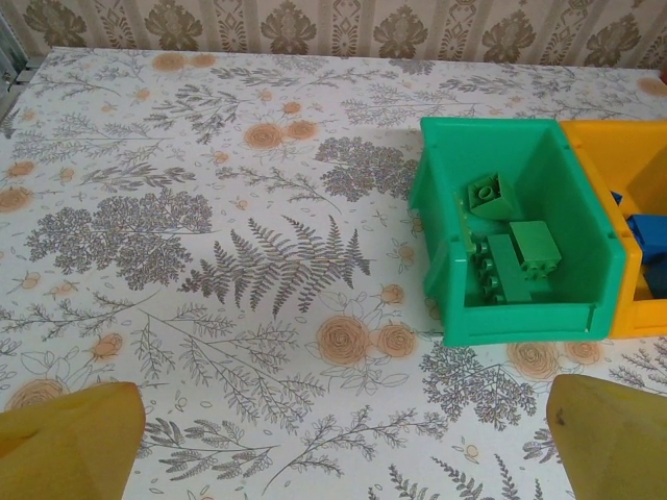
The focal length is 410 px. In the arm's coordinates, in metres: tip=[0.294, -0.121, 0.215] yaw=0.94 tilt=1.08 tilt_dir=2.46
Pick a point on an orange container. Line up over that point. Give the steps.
Orange container: at (621, 155)
Where the gripper would land: (319, 488)
Error right in the image: about 0.275 m
Error up in the image: about 0.261 m
Image right, in the arm's axes = (cos(yaw), sin(yaw)) = (cos(0.94), sin(0.94)) = (0.590, 0.808)
Image up, in the arm's axes = (-sin(yaw), cos(yaw)) = (-0.808, 0.590)
Move = error right * image right + error up * image up = 0.275 * (0.590, 0.808) + 0.261 * (-0.808, 0.590) = (-0.049, 0.376) m
New position = tip + move = (0.294, -0.121) + (-0.049, 0.376) = (0.245, 0.255) m
Length of the move = sqrt((-0.049)^2 + 0.376^2) = 0.379 m
Lined up already (within 0.02 m)? 0.379 >= 0.02, so no
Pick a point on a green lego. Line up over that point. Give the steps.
Green lego: at (538, 252)
Where the gripper would land: (319, 488)
Error right in the image: about 0.172 m
Error up in the image: about 0.159 m
Image right, in the arm's axes = (cos(yaw), sin(yaw)) = (cos(0.94), sin(0.94)) = (0.590, 0.808)
Image up, in the arm's axes = (-sin(yaw), cos(yaw)) = (-0.808, 0.590)
Move = error right * image right + error up * image up = 0.172 * (0.590, 0.808) + 0.159 * (-0.808, 0.590) = (-0.027, 0.233) m
New position = tip + move = (0.294, -0.121) + (-0.027, 0.233) = (0.267, 0.112) m
Length of the move = sqrt((-0.027)^2 + 0.233^2) = 0.235 m
Lined up already (within 0.02 m)? 0.235 >= 0.02, so no
